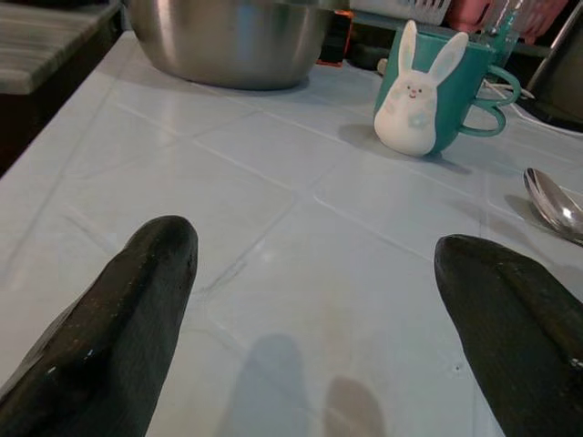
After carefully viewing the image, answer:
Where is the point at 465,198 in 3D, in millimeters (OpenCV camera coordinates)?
(130, -15, 283)

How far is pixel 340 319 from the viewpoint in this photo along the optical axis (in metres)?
0.162

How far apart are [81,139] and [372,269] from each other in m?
0.213

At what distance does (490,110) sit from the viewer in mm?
297

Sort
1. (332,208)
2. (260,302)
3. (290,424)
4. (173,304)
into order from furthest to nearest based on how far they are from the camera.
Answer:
1. (332,208)
2. (260,302)
3. (290,424)
4. (173,304)

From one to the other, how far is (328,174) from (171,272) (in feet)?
0.676

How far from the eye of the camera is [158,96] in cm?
34.5

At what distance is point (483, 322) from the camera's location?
7.8cm

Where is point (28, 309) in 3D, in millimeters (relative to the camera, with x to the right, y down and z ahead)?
(-101, 34, 140)

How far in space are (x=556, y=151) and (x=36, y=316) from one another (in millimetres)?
521

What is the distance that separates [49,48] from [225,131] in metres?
0.266

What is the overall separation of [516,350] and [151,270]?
0.229 ft

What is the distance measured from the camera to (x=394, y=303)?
17.5 centimetres

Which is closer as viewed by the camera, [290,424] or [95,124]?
[290,424]

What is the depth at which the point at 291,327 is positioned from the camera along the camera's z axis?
0.154 m

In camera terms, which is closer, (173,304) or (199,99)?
(173,304)

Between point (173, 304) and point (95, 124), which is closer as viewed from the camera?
point (173, 304)

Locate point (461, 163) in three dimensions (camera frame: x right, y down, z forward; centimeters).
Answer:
(15.3, -5.0, 34.1)

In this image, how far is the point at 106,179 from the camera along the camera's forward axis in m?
0.219

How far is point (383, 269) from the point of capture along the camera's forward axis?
19.5cm

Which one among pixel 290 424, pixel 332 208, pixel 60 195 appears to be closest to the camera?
pixel 290 424

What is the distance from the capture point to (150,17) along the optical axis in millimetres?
377

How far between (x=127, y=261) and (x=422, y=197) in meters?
0.235
